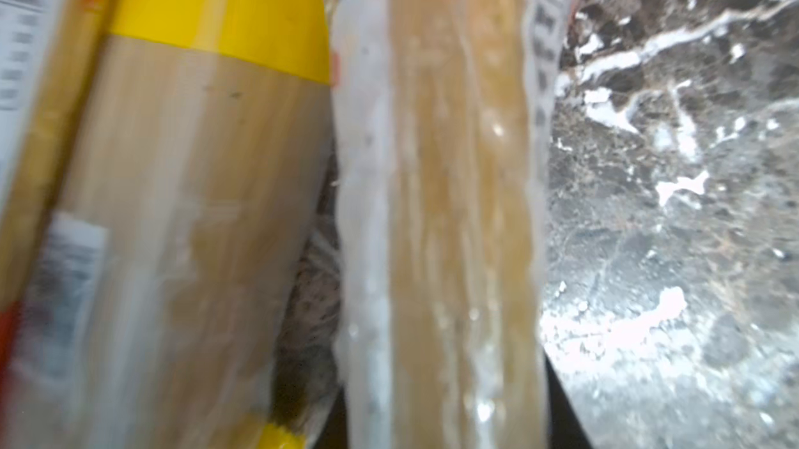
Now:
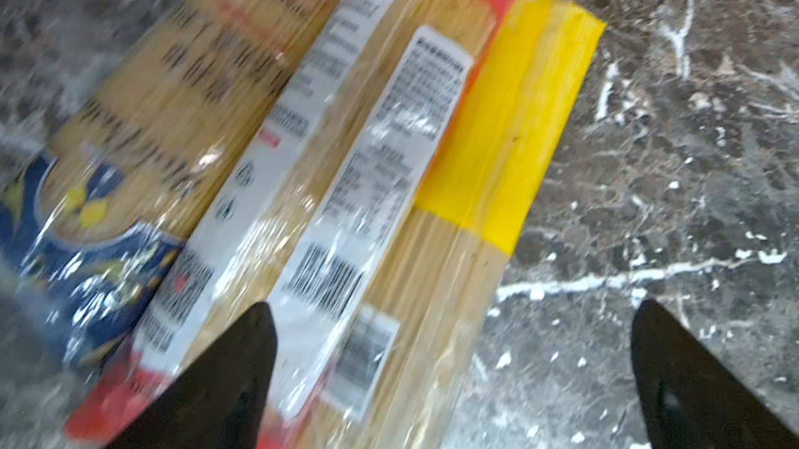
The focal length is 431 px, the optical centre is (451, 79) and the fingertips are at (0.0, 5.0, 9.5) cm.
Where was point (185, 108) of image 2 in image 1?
out of view
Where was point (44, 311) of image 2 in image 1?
out of view
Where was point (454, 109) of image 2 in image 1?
out of view
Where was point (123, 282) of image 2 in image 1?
out of view
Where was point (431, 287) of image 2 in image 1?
[146, 160]
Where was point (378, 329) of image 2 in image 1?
[75, 246]
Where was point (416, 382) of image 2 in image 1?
[143, 316]
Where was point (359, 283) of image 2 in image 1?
out of view
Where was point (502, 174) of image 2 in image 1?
out of view
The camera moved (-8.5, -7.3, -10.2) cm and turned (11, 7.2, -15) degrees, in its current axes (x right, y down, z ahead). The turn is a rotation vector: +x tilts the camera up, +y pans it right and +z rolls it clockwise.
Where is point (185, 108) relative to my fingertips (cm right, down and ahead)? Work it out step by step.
Same point in image 1: out of view, so can't triangulate
Depth by eye ≈ 19.4 cm
Right of the camera = (x - centre x) · depth / focal length = (185 - 451) · 19.4 / 431 = -12.0 cm
Down from the camera = (y - centre y) · depth / focal length = (108 - 79) · 19.4 / 431 = 1.3 cm
Offset = (right, down, depth) - fingertips = (-12.0, 1.3, 19.4) - (0.0, 5.0, 9.5) = (-12.0, -3.7, 9.9) cm
Between the fingers? no
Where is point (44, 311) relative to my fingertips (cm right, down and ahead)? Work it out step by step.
Same point in image 1: out of view, so can't triangulate
Depth by eye ≈ 16.7 cm
Right of the camera ≈ -15.8 cm
Down from the camera ≈ 8.5 cm
Offset = (right, down, depth) - fingertips = (-15.8, 8.5, 16.7) - (0.0, 5.0, 9.5) = (-15.8, 3.5, 7.2) cm
Between the fingers? no
